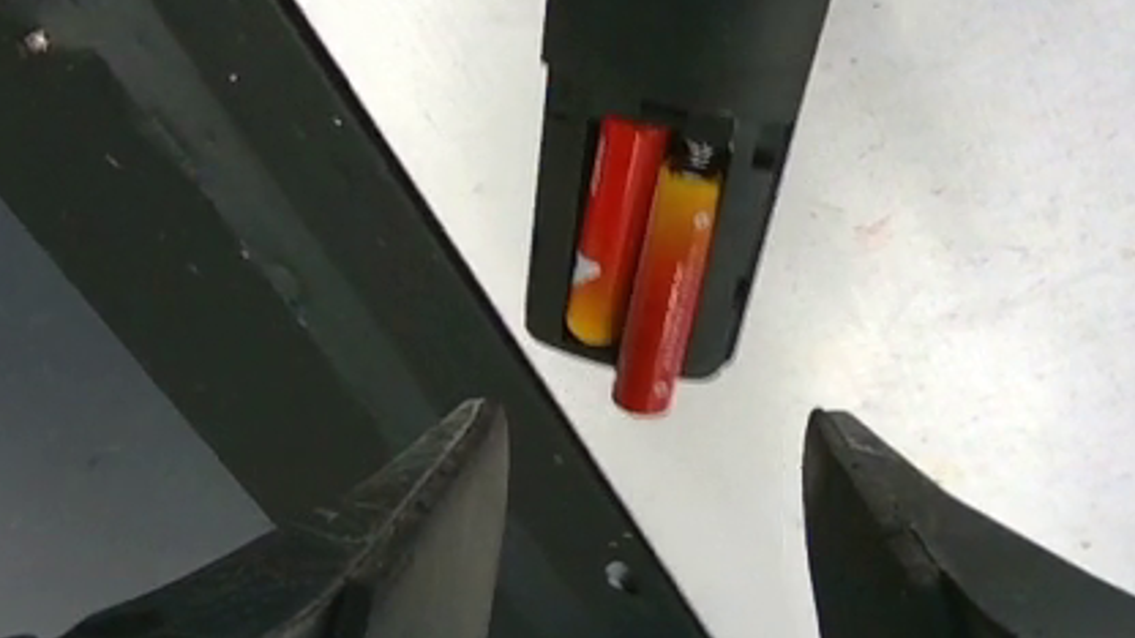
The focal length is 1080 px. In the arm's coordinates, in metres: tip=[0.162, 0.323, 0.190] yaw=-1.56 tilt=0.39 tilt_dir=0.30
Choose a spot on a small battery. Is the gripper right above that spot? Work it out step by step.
Small battery: pixel (686, 205)
Spot straight below the gripper: (671, 332)
Error right in the image: about 0.002 m
Error up in the image: about 0.022 m
Image right, in the arm's axes = (cos(yaw), sin(yaw)) = (cos(-1.56), sin(-1.56)) = (0.011, -1.000)
Image up, in the arm's axes = (-sin(yaw), cos(yaw)) = (1.000, 0.011)
Move = error right * image right + error up * image up = 0.002 * (0.011, -1.000) + 0.022 * (1.000, 0.011) = (0.022, -0.002) m
New position = tip + move = (0.162, 0.323) + (0.022, -0.002) = (0.184, 0.321) m
Distance to move = sqrt(0.022^2 + (-0.002)^2) = 0.022 m
Lined up (within 0.02 m)? 0.022 >= 0.02, so no
